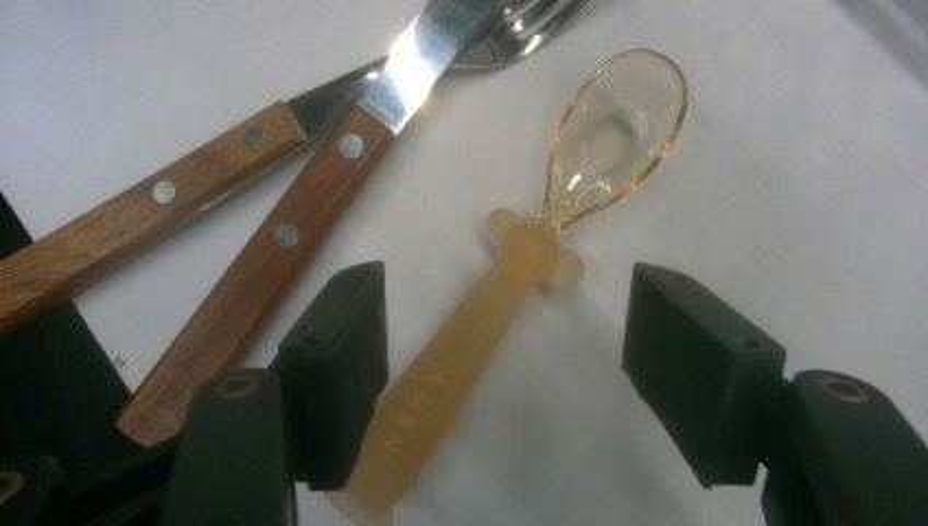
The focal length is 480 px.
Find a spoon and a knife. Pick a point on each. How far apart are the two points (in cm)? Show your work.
Spoon: pixel (627, 110), depth ≈ 13.1 cm
Knife: pixel (451, 25), depth ≈ 12.5 cm
Offset across the image ≈ 5.2 cm
Depth offset = 13.1 − 12.5 = 0.6 cm
Straight-line distance = √(offset across the image² + depth offset²) = √(5.2² + 0.6²) = 5.2 cm
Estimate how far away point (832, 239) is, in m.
0.12
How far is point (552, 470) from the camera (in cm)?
12.0
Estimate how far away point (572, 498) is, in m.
0.12
